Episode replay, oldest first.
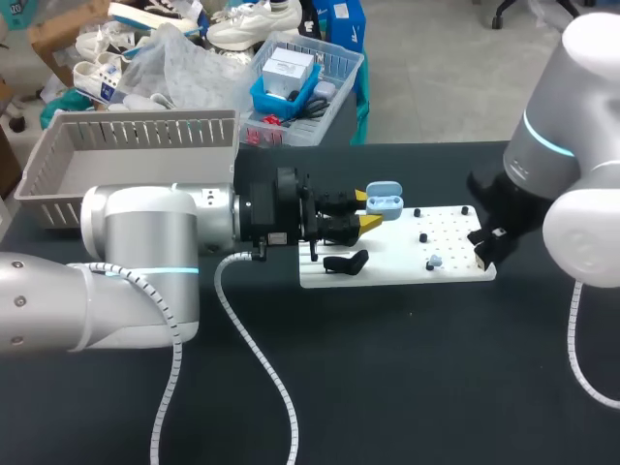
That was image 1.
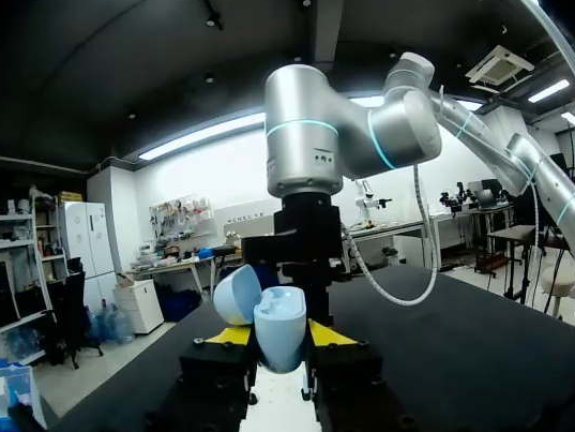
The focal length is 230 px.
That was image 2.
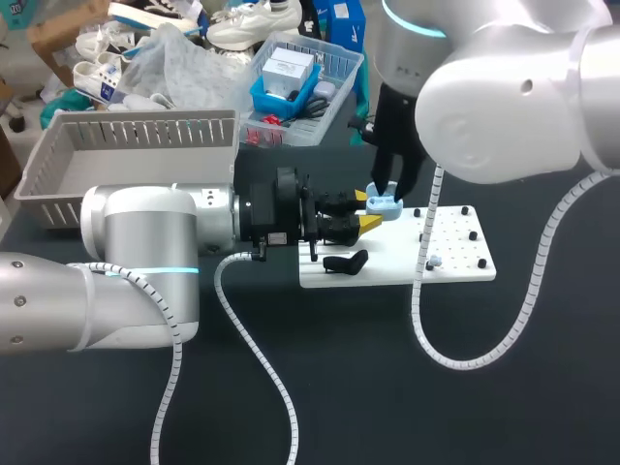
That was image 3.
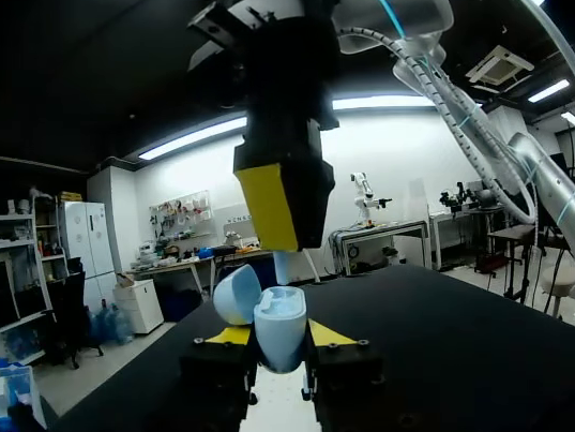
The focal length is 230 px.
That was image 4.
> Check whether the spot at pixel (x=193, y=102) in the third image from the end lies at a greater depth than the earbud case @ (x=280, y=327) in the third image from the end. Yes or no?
Yes
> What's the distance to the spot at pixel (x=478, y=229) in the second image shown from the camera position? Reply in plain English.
2.58 m.
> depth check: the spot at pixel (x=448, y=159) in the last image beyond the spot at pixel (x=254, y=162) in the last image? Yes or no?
Yes
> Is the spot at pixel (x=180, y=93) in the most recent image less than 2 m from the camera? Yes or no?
No
